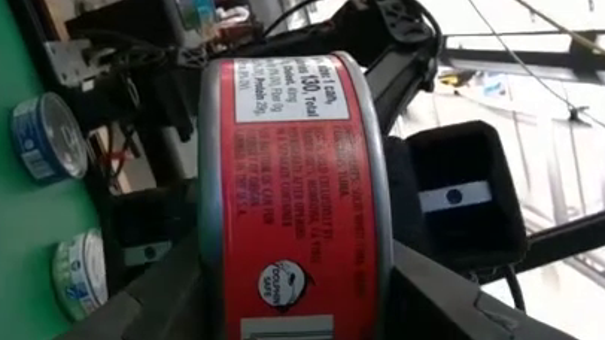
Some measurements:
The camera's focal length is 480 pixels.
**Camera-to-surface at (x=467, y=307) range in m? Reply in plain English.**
That's 0.072m.

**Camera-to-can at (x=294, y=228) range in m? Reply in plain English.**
That's 0.085m.

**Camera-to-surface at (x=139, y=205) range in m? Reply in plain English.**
That's 0.233m.

